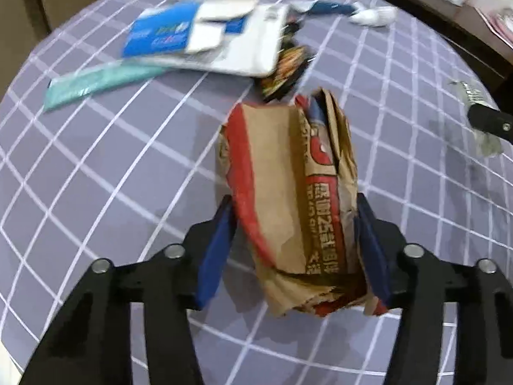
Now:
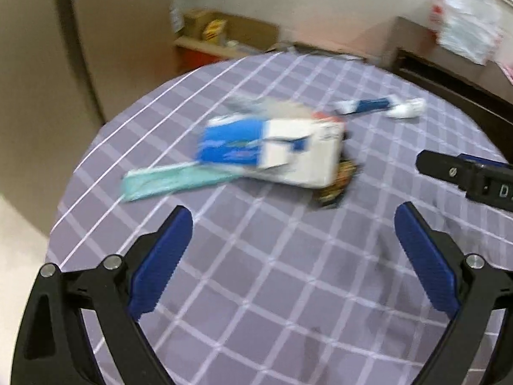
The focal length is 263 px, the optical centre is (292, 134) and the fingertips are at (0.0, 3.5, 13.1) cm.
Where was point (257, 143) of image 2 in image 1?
[186, 26]
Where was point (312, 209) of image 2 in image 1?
[251, 105]
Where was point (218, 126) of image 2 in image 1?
[149, 16]
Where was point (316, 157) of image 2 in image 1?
[253, 41]
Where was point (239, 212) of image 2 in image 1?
[163, 111]
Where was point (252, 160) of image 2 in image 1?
[180, 44]
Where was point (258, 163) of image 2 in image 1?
[185, 47]
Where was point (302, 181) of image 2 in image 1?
[238, 69]
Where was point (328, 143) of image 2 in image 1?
[269, 24]
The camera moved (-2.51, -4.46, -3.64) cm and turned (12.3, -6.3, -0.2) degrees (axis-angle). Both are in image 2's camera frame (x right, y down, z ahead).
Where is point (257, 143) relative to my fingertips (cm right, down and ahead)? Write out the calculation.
In image 1: (186, 26)
Lens distortion: too large to triangulate
Depth ≈ 21.2 cm
Right of the camera = (x - centre x) * depth / focal length = (257 - 292) * 21.2 / 263 = -2.8 cm
Down from the camera = (y - centre y) * depth / focal length = (143 - 134) * 21.2 / 263 = 0.7 cm
Offset = (right, down, depth) - fingertips = (-2.8, 0.7, 21.2) - (0.0, 3.5, 13.1) = (-2.8, -2.8, 8.1) cm
Between the fingers? no
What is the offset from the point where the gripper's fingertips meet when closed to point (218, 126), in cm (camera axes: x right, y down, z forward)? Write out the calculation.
In image 1: (149, 16)
Lens distortion: too large to triangulate
Depth ≈ 22.3 cm
Right of the camera ≈ -6.5 cm
Down from the camera ≈ -0.7 cm
Offset = (right, down, depth) - fingertips = (-6.5, -0.7, 22.3) - (0.0, 3.5, 13.1) = (-6.5, -4.2, 9.2) cm
Between the fingers? no
